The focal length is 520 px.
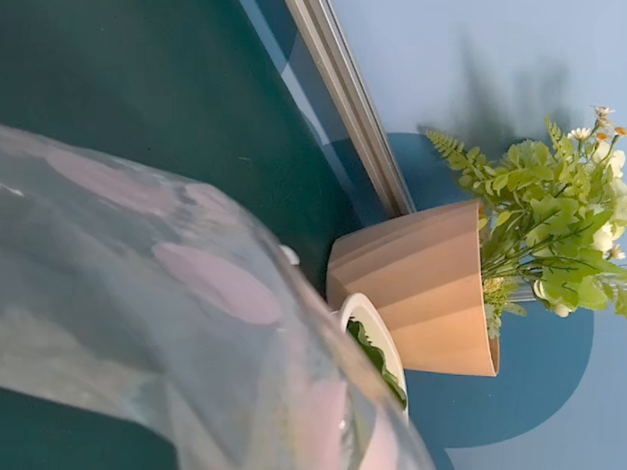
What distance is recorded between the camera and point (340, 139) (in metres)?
0.632

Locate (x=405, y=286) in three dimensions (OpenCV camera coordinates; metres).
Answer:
(0.096, 0.053, 0.557)

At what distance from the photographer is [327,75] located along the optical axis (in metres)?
0.505

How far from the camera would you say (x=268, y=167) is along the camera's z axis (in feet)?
1.672

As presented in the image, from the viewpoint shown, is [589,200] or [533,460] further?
[533,460]

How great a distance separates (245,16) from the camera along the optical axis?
1.618 feet

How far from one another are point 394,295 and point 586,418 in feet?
1.405

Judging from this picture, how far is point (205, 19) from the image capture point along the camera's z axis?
429mm

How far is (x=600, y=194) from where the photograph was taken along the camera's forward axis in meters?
0.531

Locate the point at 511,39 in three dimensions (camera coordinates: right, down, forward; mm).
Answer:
(187, -174, 517)

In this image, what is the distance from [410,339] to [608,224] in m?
0.219

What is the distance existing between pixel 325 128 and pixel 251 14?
16.0 cm

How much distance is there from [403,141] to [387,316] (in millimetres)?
203

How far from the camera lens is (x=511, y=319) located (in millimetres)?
874

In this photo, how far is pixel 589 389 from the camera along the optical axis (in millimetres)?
796

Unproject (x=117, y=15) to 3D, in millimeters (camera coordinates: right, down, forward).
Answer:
(-127, -131, 333)

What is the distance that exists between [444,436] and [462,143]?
45.1 cm

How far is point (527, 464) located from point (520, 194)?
1.411ft

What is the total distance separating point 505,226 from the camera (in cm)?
58.0
